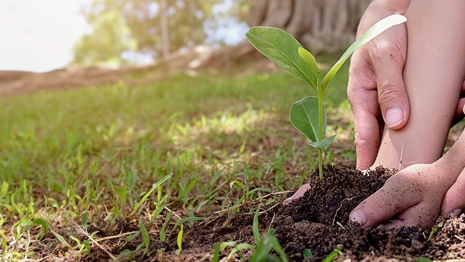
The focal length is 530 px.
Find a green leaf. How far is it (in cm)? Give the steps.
Position in the image: (361, 42)
Opposite edges: (319, 84), (398, 14)
Apparent size = √((398 − 319)² + (84 − 14)²) = 106 px
Physical size ≈ 7.1 cm
Depth = focal length × physical size ÷ apparent size = 530 × 7.1 ÷ 106 = 35.5 cm
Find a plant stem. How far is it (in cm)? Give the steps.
Position in the image: (320, 132)
Opposite edges: (320, 92), (320, 178)
Apparent size = 178 − 92 = 86 px
Physical size ≈ 6.6 cm
Depth = focal length × physical size ÷ apparent size = 530 × 6.6 ÷ 86 = 40.7 cm
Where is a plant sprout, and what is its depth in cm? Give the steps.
Position in the image: (310, 74)
Opposite edges: (298, 41), (321, 177)
Apparent size = √((321 − 298)² + (177 − 41)²) = 138 px
Physical size ≈ 10.3 cm
Depth = focal length × physical size ÷ apparent size = 530 × 10.3 ÷ 138 = 39.6 cm
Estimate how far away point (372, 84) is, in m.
0.479
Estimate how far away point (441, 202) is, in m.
0.398
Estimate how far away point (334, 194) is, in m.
0.407
